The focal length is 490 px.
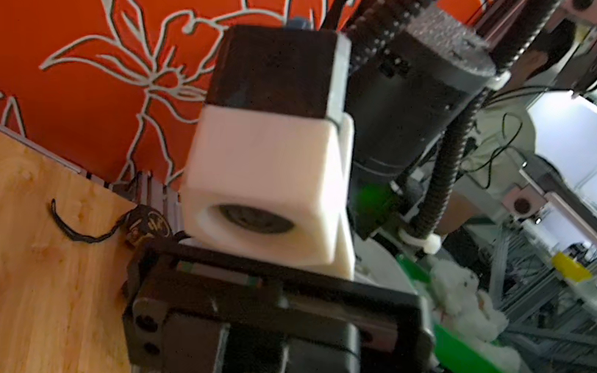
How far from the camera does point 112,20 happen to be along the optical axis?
0.624 meters

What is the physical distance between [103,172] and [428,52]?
667 millimetres

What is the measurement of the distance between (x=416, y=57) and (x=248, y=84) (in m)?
0.098

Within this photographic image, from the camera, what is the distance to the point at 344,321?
0.169m

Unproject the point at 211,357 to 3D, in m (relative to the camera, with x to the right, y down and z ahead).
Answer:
(-0.027, 0.046, 0.149)

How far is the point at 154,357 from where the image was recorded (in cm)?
18.4

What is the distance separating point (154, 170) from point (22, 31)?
0.283 meters

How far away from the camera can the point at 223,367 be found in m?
0.157

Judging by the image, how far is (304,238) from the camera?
114 millimetres

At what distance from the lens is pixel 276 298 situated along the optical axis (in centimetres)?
16.4

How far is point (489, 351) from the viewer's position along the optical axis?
4.703ft

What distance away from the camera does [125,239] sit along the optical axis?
62.3 centimetres

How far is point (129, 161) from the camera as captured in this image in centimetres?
75.1

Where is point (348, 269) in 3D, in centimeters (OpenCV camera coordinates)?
(1.3, 2.3, 16.9)

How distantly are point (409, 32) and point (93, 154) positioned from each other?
0.650 meters

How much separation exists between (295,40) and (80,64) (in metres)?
0.626

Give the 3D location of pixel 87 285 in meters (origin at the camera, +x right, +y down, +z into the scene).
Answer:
(-0.235, 0.102, 0.526)
